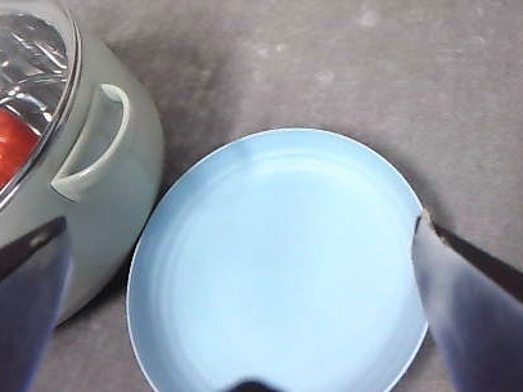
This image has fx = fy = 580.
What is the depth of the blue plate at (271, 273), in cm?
37.9
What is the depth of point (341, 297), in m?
0.36
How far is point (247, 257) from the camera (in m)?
0.40
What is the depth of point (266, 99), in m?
0.47
